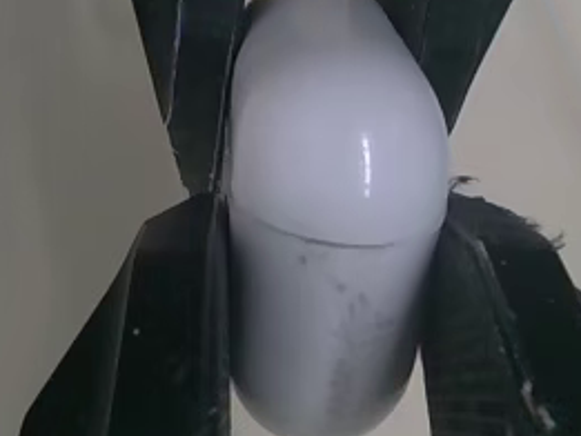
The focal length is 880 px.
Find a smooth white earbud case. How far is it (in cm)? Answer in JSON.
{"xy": [328, 281], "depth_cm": 7.5}
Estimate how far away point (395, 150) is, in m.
0.076
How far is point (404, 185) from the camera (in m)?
0.075
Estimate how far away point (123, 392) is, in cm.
6.5
